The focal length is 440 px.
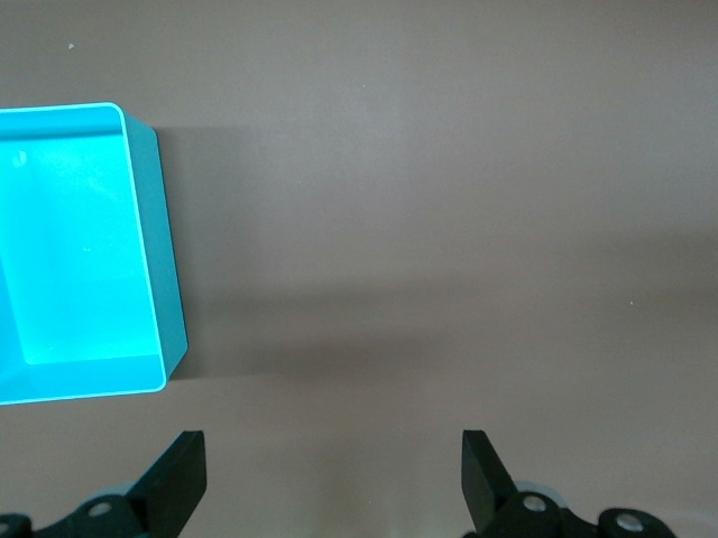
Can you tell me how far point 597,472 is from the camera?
660 mm

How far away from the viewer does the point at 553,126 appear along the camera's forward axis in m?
0.559

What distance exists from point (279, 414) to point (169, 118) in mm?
422

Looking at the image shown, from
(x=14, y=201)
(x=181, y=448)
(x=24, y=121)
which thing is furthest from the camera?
(x=14, y=201)

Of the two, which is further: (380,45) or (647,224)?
(647,224)

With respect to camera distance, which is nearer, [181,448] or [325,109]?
[181,448]

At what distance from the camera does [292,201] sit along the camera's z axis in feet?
1.854

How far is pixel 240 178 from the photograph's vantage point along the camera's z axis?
0.557m

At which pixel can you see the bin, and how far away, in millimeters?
(158, 248), 523 millimeters

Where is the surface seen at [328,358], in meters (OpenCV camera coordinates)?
(-0.048, 0.118, 0.608)

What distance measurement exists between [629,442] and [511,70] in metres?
0.567

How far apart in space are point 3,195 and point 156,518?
614 millimetres

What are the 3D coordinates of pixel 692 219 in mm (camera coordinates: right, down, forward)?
(452, -75, 589)

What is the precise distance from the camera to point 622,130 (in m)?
0.563

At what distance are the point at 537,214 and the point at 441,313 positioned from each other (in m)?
0.185

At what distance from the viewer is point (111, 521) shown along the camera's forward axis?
9.9cm

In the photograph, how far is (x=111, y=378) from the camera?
53.8 cm

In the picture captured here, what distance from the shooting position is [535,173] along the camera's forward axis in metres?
0.570
